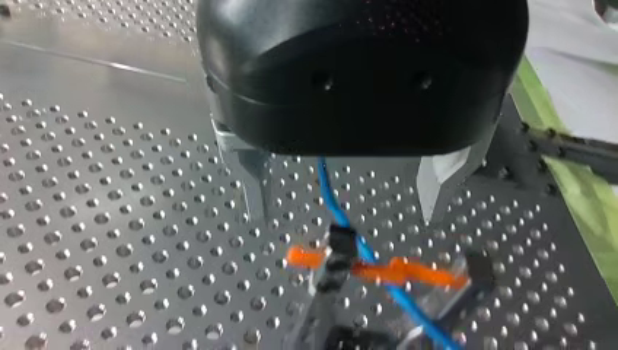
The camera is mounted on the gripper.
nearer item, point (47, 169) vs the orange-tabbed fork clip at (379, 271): the orange-tabbed fork clip at (379, 271)
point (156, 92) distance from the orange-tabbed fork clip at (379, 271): 32.6 cm
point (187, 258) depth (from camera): 26.0 cm
